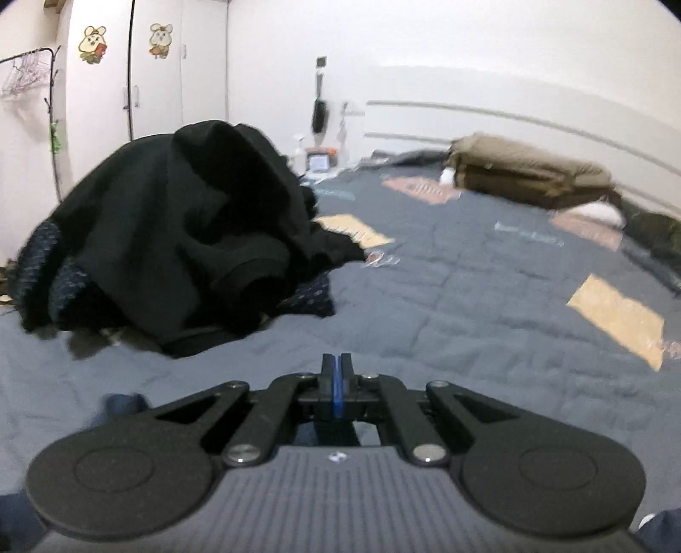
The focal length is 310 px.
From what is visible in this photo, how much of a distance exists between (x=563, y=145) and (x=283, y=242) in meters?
1.254

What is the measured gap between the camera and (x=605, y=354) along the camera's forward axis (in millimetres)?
289

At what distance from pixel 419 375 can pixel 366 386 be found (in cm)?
19.8

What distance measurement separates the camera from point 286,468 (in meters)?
0.056

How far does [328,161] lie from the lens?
5.305ft

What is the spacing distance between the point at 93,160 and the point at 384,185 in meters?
1.570

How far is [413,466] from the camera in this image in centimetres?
5.6

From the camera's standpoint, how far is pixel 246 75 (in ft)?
5.682

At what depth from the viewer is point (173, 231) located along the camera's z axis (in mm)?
301

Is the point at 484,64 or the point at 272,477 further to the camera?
the point at 484,64

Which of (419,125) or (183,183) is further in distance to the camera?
(419,125)

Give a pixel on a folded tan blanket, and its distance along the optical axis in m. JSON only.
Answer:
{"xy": [531, 175], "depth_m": 0.838}

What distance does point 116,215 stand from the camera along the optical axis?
28.8 cm

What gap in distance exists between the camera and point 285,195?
14.74 inches

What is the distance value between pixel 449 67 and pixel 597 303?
122.8cm

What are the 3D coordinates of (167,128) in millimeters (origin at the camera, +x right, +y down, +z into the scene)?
(-1047, -995, 1601)

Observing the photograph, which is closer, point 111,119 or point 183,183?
point 183,183

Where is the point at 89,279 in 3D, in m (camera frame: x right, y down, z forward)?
(-0.258, -0.009, 0.260)
